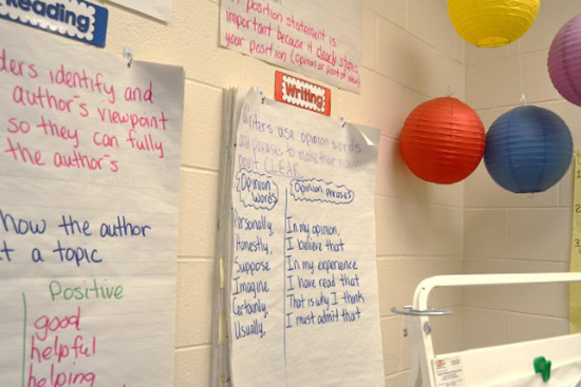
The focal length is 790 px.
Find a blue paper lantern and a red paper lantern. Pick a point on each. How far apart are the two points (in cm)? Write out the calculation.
Blue paper lantern: pixel (528, 150), depth ≈ 214.8 cm
Red paper lantern: pixel (443, 140), depth ≈ 216.2 cm
Gap in the image plane ≈ 23.1 cm
Depth gap = 216.2 − 214.8 = 1.4 cm
Straight-line distance = √(gap in the image plane² + depth gap²) = √(23.1² + 1.4²) = 23.1 cm
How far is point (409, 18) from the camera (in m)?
2.425
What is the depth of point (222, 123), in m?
1.865
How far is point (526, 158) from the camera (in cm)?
215.4
